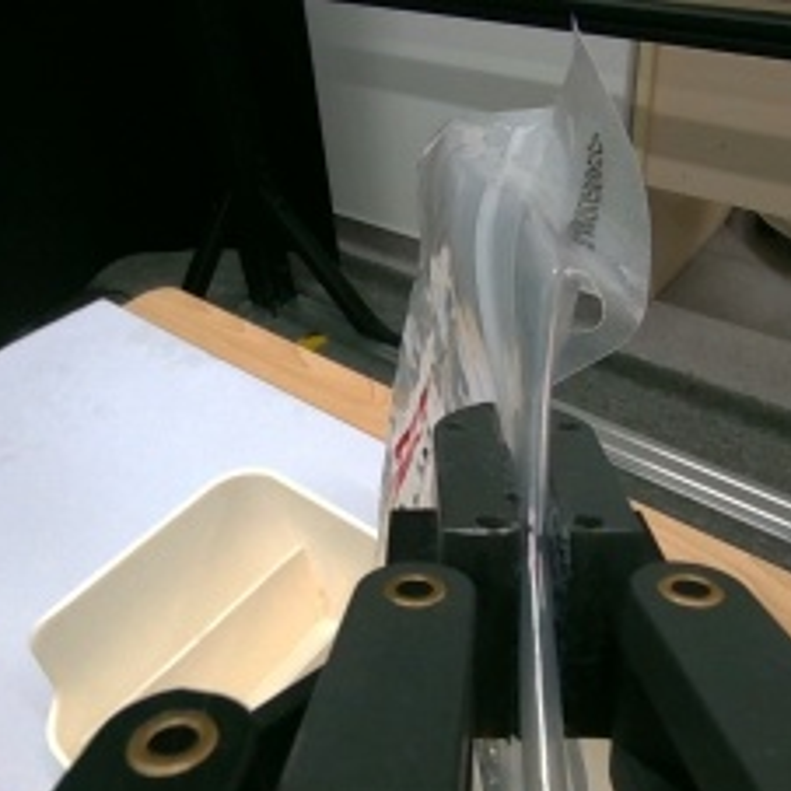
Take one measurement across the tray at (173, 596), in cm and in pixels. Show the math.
Physical size ≈ 15.1 cm
Opposite edges: (50, 743), (338, 515)
Size in the image = √((338 - 50)² + (743 - 515)²) = 367 px
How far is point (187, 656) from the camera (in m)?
0.328
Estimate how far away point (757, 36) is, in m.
0.839
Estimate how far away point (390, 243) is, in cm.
183.4
